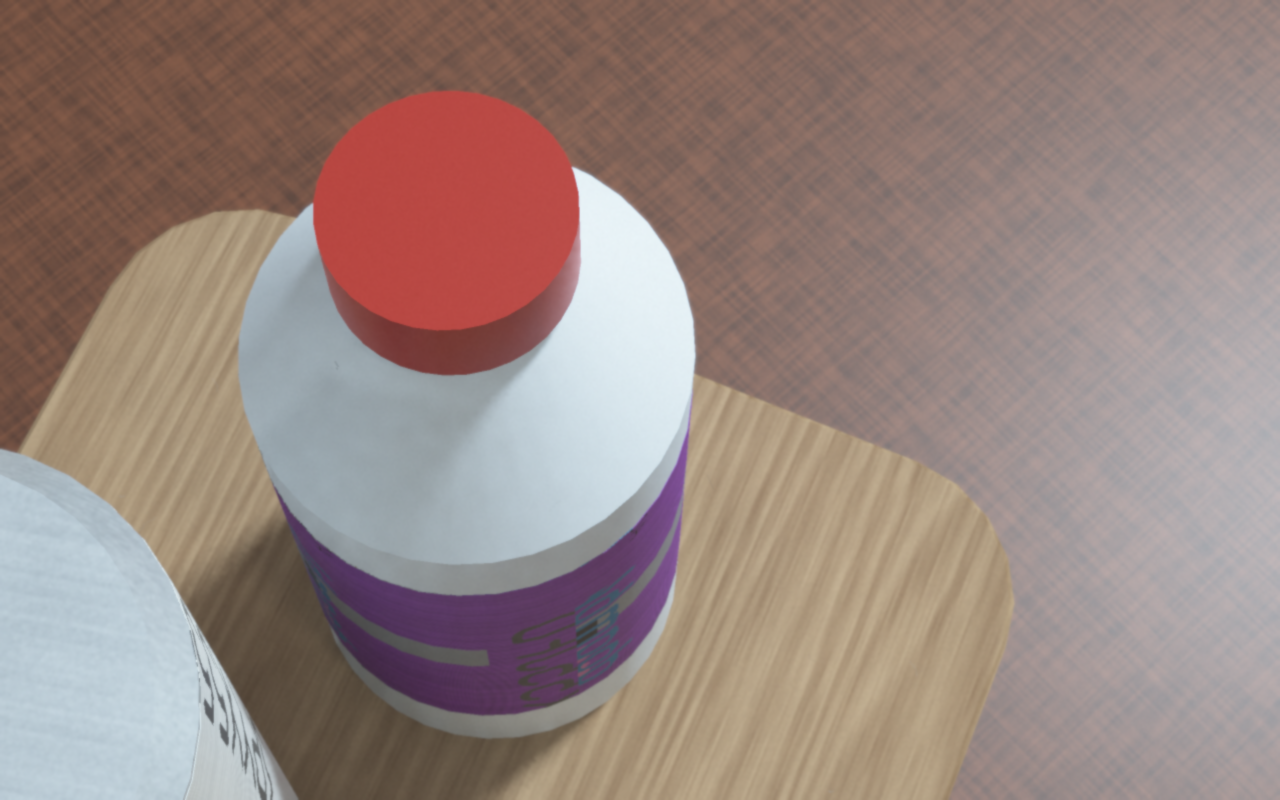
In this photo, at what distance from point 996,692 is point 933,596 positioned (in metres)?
0.156

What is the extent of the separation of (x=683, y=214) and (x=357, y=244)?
0.318 m

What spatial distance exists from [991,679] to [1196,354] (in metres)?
0.208

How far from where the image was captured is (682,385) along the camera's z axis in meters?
0.294

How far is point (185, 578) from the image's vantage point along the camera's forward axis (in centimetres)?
38.0

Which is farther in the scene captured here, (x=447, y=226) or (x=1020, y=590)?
(x=1020, y=590)

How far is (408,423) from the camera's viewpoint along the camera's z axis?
0.275 m

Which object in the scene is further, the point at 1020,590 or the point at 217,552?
the point at 1020,590

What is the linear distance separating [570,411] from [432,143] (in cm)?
3.7

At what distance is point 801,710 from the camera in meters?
0.373

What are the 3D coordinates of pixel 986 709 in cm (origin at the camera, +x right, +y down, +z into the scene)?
(7.9, 7.0, 52.7)

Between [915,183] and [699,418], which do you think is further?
[915,183]

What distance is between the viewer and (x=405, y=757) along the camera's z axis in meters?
0.369

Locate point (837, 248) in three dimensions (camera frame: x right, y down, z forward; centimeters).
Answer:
(4.8, -3.7, 57.0)

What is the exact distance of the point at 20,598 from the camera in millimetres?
251

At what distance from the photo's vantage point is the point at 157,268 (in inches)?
15.77

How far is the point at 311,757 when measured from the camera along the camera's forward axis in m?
0.369
